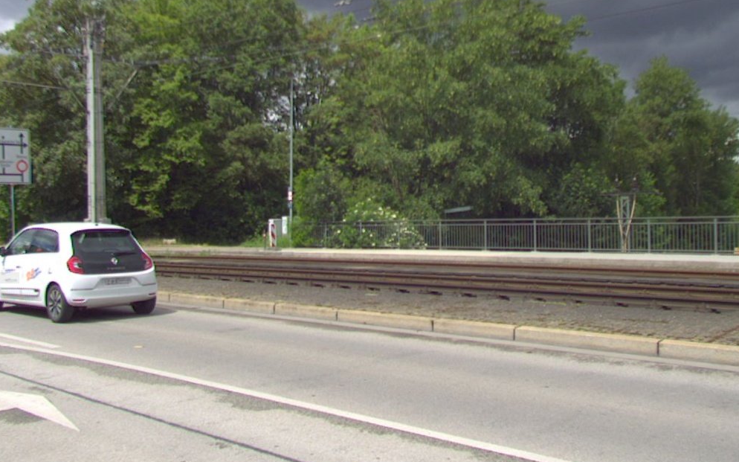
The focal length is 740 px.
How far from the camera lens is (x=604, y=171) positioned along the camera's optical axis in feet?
155

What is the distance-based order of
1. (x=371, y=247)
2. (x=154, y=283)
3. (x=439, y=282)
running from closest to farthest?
(x=154, y=283) < (x=439, y=282) < (x=371, y=247)

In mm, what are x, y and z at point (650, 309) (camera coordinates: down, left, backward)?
(1128, -4165, -10952)

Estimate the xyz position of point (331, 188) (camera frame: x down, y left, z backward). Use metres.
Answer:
(-1.84, 1.68, -33.28)

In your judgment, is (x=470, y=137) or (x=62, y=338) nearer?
(x=62, y=338)

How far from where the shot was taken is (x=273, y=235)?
3822cm

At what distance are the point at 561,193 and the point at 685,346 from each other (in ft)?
108

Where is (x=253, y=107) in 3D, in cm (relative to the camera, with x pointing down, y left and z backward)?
(-762, 733, -4711)

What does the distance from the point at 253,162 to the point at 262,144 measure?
5.24 ft

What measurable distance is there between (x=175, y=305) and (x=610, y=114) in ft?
113

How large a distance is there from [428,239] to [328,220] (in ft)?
17.7

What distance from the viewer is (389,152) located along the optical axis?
3266 centimetres

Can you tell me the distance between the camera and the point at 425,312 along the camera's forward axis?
36.1 ft

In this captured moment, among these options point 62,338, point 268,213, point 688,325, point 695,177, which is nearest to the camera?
point 688,325

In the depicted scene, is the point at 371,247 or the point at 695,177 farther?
the point at 695,177

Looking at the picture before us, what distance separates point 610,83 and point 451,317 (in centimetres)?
3474

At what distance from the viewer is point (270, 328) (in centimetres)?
1101

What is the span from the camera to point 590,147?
50362mm

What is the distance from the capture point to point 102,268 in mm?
10662

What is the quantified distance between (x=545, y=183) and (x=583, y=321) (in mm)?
29373

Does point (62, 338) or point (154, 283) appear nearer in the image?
point (62, 338)

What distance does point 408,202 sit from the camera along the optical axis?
1559 inches

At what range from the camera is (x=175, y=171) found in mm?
49064
